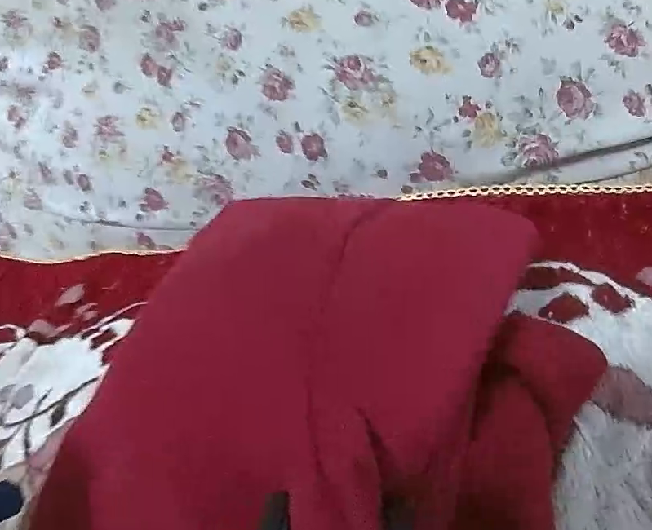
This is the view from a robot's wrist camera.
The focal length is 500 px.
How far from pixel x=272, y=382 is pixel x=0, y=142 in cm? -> Straight line: 58.1 centimeters.
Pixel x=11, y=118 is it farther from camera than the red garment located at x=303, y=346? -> Yes.
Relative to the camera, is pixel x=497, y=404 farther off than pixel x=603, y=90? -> No.
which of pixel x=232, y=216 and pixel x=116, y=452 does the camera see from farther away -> Pixel x=232, y=216 is the more distant one.
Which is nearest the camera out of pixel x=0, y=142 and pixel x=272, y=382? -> Pixel x=272, y=382, by the look of it.
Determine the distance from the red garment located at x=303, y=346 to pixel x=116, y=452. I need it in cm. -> Approximately 9.0 centimeters.
